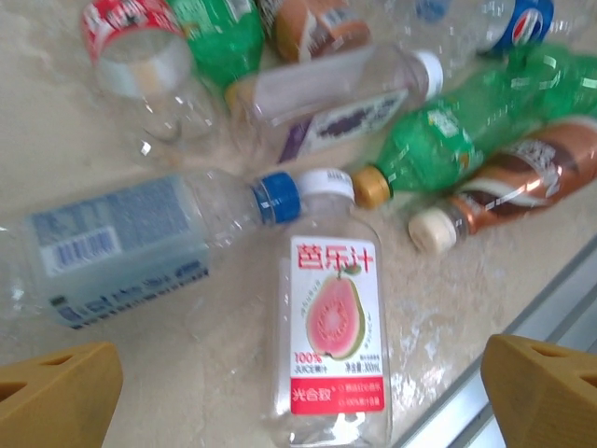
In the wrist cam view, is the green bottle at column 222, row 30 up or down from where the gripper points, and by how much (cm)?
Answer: up 8.1
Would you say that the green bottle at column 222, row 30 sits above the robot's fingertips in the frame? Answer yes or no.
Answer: Yes.
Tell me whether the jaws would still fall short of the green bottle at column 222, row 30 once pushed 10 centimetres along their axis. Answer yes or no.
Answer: Yes.
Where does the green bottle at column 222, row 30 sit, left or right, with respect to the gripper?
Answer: left
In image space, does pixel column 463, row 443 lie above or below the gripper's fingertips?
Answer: Below.
